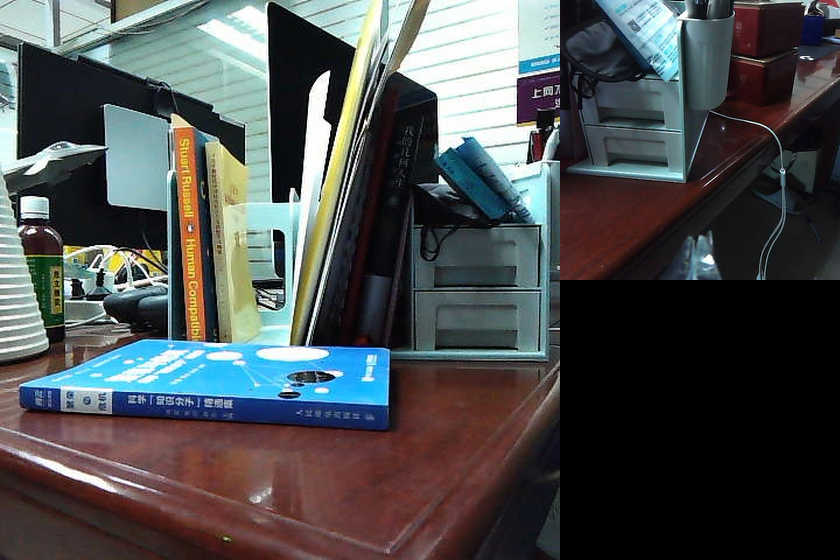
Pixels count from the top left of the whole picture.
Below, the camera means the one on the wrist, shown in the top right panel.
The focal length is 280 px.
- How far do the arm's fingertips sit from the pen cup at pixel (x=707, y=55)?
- ~22.7 centimeters
